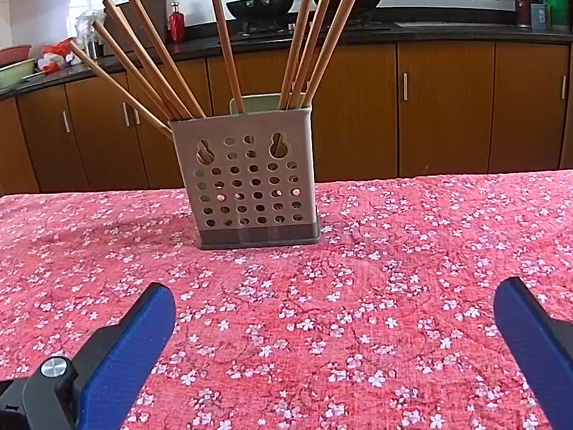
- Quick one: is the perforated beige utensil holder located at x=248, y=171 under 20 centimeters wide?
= Yes.
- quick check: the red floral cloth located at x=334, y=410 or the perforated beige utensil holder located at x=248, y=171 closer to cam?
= red floral cloth
